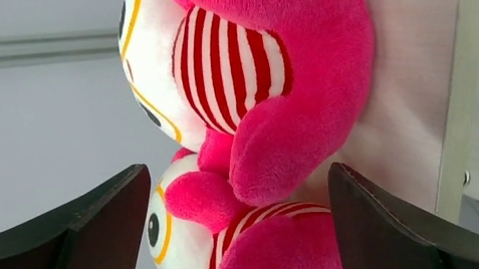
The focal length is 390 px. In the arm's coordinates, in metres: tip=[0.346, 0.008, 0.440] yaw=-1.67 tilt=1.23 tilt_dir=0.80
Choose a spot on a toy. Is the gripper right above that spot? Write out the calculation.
Toy: pixel (268, 47)
Where the gripper would land: (245, 173)
Error right in the picture ~ -0.012 m, ignoring height (the point only appears right of the landing spot because of the viewpoint)
Error up in the picture ~ 0.046 m
Picture right, in the arm's axes = (cos(yaw), sin(yaw)) = (cos(-1.67), sin(-1.67)) = (-0.099, -0.995)
Picture up, in the arm's axes = (-sin(yaw), cos(yaw)) = (0.995, -0.099)
Move = error right * picture right + error up * picture up = -0.012 * (-0.099, -0.995) + 0.046 * (0.995, -0.099) = (0.047, 0.007) m
New position = tip + move = (0.346, 0.008) + (0.047, 0.007) = (0.393, 0.015) m
Distance to move = sqrt(0.047**2 + 0.007**2) = 0.048 m
Lined up (within 0.02 m)? 0.048 >= 0.02, so no
